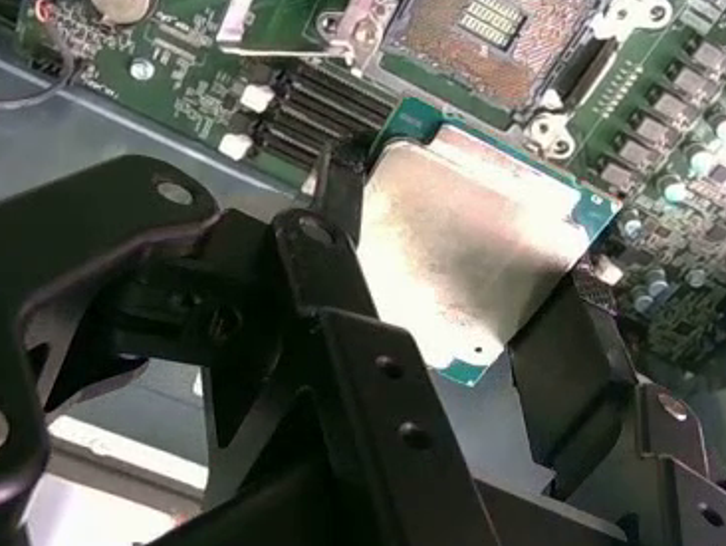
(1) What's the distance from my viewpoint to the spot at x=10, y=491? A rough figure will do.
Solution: 62mm
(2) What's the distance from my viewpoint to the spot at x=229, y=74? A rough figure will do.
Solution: 281mm
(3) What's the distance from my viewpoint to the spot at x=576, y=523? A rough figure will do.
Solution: 92mm
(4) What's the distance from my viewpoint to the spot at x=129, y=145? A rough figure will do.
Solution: 279mm
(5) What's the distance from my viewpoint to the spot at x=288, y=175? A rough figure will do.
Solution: 301mm
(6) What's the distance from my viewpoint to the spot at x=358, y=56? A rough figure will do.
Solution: 270mm
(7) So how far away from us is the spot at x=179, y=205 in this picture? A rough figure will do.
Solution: 107mm
